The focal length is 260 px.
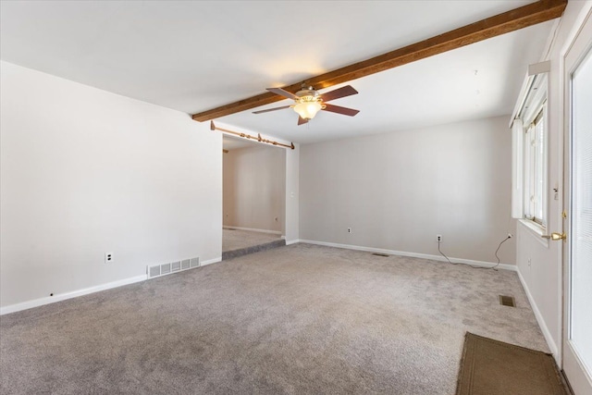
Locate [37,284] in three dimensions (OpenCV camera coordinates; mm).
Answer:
(-2719, 914, 2730)

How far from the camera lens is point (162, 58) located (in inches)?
95.0

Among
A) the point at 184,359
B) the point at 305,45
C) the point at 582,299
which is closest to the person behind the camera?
the point at 582,299

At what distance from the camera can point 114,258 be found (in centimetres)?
331

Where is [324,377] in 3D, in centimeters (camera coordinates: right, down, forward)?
(18, 115, 166)

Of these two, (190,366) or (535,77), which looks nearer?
(190,366)

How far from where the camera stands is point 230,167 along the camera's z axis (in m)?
8.03

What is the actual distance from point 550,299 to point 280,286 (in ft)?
8.39

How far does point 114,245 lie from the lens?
331cm

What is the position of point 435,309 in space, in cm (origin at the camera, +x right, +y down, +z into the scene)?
(143, 115, 267)

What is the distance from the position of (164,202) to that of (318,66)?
9.43 ft

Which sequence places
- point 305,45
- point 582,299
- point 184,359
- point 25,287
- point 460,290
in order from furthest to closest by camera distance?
point 460,290 → point 25,287 → point 305,45 → point 184,359 → point 582,299

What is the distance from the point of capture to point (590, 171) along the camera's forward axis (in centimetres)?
135

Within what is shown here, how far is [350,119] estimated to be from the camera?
14.0ft

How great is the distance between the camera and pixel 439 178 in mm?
4641

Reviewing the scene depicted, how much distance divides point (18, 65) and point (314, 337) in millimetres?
3854

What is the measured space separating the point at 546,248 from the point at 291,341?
2.25 m

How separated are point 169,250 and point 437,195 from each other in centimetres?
458

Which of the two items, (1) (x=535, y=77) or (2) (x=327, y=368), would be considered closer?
(2) (x=327, y=368)

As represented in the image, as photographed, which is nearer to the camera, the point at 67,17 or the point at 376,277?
the point at 67,17

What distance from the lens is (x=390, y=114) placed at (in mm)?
3977

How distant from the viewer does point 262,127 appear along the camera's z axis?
193 inches

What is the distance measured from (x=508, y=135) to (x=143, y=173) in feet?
18.0
